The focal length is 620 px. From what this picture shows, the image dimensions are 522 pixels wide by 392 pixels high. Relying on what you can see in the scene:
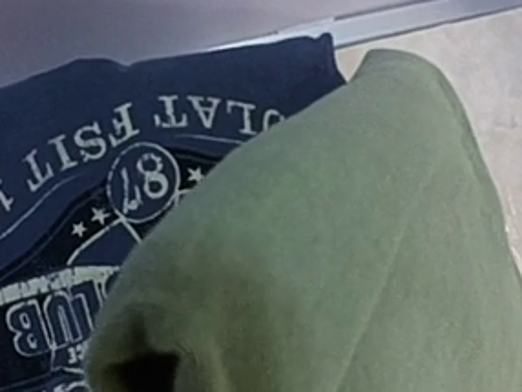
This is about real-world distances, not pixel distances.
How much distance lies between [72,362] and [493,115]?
0.321 m

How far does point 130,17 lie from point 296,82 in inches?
4.93

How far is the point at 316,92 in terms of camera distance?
329mm

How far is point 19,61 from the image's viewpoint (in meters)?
0.384

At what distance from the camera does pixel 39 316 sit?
0.885 ft

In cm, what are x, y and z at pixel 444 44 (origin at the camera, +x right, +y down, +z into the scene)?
(13.5, -10.9, 43.3)

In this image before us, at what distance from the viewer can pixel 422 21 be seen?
444 millimetres

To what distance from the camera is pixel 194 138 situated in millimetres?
291

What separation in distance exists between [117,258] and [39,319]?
4.7 centimetres

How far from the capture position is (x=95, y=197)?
11.03 inches

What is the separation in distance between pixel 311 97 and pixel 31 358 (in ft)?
0.633

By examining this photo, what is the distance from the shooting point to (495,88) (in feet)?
1.393

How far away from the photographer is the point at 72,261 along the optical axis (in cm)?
27.5

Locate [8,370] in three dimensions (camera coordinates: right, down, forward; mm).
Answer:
(-116, 83, 266)
